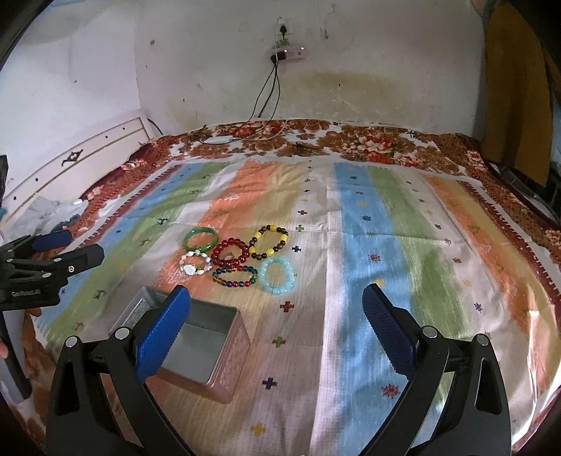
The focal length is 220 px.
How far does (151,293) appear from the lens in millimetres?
235

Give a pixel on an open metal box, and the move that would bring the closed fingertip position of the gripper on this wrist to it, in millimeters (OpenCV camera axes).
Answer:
[207,336], offset (-94, 101, 113)

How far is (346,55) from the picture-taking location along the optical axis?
747mm

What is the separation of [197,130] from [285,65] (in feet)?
1.991

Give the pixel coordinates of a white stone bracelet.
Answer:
(195, 265)

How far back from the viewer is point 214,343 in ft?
0.770

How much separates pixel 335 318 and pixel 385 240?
200mm

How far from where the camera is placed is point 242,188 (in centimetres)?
58.9

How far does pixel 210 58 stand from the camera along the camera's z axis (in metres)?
0.843

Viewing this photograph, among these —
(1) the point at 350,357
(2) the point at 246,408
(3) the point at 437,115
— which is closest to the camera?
(2) the point at 246,408

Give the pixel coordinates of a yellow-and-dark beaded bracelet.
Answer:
(268, 240)

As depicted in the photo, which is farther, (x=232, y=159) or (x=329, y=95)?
(x=329, y=95)

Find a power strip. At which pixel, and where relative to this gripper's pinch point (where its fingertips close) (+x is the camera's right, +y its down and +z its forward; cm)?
(288, 54), offset (3.7, -86.0, 63.6)

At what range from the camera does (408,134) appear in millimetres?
852

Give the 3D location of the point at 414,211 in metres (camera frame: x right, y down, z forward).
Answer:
(0.332, -0.046, 0.456)

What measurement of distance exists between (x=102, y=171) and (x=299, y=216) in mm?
1043

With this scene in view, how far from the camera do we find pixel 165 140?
40.61 inches

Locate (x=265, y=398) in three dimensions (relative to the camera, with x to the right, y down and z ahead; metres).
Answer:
(-0.015, 0.175, 0.173)

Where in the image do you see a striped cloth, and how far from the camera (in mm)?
[351,217], 435 mm

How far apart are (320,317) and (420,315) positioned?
15.0 cm

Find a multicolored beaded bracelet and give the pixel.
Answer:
[235,276]

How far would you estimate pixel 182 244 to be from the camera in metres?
0.405

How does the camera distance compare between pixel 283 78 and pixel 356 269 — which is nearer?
pixel 356 269
